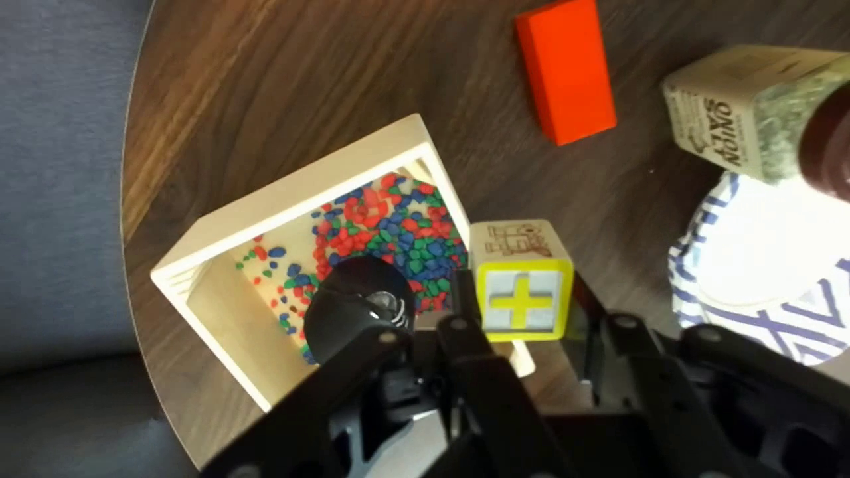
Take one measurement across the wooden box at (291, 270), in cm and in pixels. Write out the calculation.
Physical size ≈ 13.3 cm
Opposite edges: (201, 338), (440, 161)
Size in the image = √((440 − 201)² + (338 − 161)²) = 297 px
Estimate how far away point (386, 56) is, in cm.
23.4
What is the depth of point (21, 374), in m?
1.027
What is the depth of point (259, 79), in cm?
23.3
